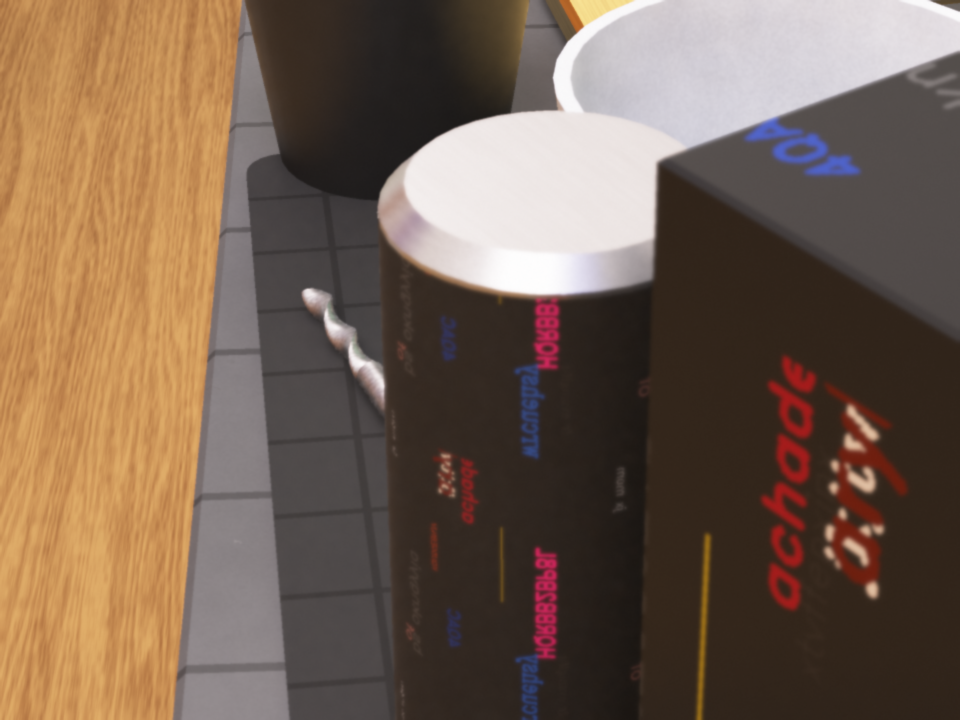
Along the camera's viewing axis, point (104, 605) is 203.4cm out.
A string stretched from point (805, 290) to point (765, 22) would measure 22.7cm.
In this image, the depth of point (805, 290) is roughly 30.2cm.
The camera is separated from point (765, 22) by 51.9cm.
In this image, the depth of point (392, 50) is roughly 62.5cm.
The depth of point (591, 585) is 39.0cm.
